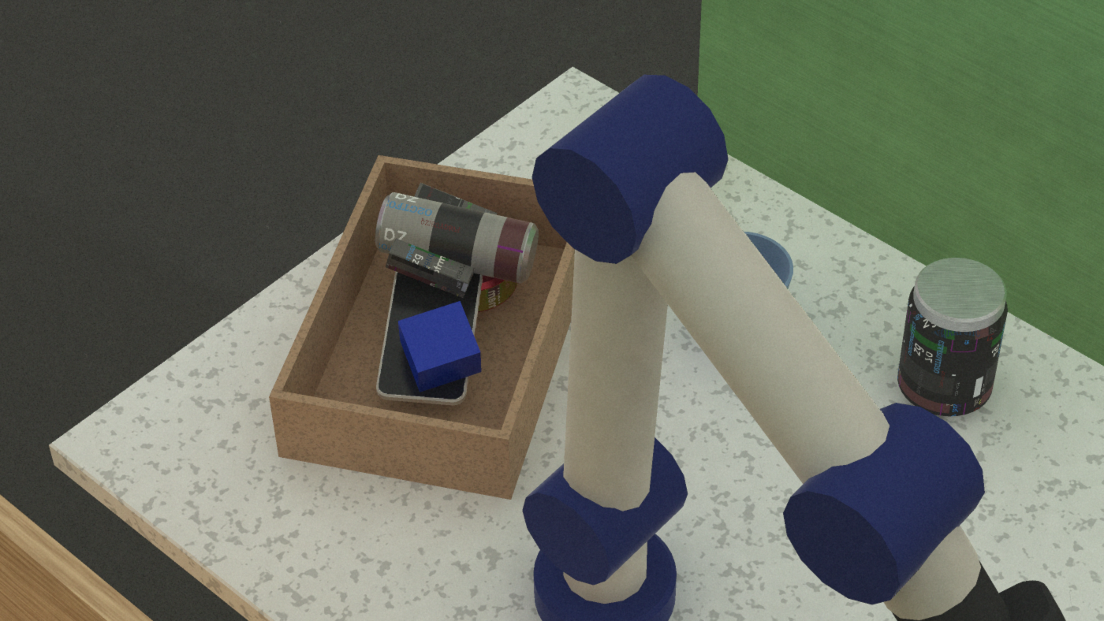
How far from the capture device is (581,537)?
158.9 centimetres

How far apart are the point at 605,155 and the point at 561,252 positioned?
2.169ft

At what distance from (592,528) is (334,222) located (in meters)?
1.851

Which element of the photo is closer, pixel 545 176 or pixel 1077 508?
pixel 545 176

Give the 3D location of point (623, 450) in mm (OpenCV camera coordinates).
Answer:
(50, 98, 1534)

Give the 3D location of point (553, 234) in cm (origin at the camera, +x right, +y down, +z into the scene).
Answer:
(0.1, -6.9, 197.3)

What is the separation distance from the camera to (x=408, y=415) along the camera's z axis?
1.749 m

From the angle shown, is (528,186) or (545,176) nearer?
(545,176)

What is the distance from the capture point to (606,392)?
148.8 centimetres

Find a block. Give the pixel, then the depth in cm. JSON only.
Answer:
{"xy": [440, 346], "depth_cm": 180.9}

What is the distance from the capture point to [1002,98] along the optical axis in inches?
82.48

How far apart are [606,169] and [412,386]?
559 millimetres

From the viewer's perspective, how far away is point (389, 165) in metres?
1.961

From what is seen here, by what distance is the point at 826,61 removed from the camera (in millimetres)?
2240

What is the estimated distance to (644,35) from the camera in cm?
367.0

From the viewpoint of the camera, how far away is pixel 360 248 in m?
1.931

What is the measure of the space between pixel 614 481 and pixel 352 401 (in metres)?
0.369

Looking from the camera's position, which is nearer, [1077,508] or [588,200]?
[588,200]
